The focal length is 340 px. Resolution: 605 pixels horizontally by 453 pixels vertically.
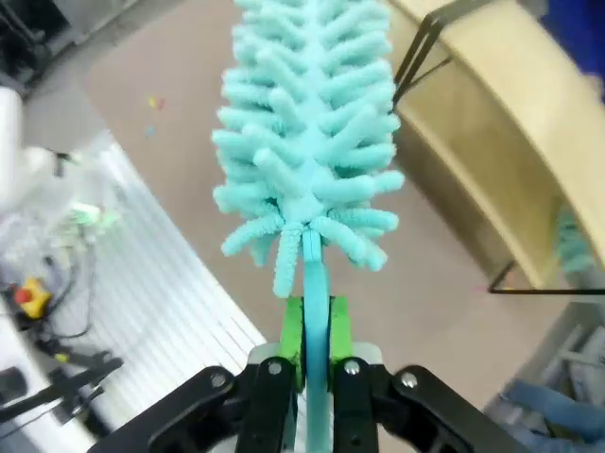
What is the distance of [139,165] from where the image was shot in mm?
628

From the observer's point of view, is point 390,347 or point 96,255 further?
point 96,255

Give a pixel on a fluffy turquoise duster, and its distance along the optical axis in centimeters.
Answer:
[307, 142], 11.4 centimeters

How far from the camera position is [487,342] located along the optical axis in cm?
61.5

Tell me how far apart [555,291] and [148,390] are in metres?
0.85

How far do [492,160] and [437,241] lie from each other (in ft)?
0.66

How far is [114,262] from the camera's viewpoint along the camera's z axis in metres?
0.73

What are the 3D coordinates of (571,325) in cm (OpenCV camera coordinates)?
(142.2, 49.0, 136.4)

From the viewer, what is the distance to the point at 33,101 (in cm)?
155.6

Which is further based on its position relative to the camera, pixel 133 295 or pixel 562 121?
pixel 133 295

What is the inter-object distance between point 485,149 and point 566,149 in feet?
0.62

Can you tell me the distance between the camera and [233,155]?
123 millimetres

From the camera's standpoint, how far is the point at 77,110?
1.56 meters

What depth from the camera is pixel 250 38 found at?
12.0cm

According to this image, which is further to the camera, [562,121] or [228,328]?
[228,328]

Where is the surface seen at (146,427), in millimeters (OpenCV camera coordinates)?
(-44, 55, 79)

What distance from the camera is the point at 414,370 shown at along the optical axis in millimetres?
95

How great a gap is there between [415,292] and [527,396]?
1072mm
